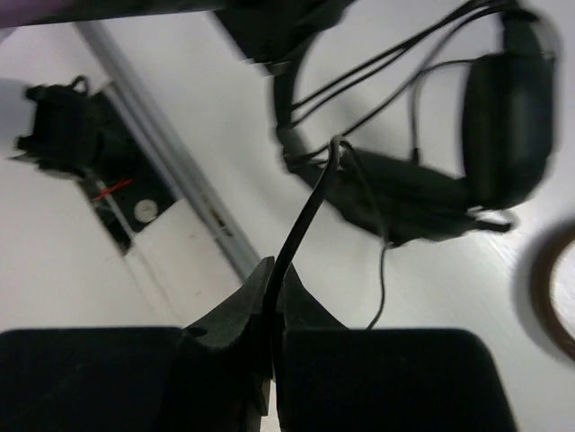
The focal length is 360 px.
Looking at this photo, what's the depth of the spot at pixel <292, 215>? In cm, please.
roughly 41.2cm
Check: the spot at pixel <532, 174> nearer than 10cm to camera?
no
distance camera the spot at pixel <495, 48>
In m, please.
roughly 0.376m
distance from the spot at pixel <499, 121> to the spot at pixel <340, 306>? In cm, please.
roughly 25.5cm
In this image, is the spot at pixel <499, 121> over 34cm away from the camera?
no
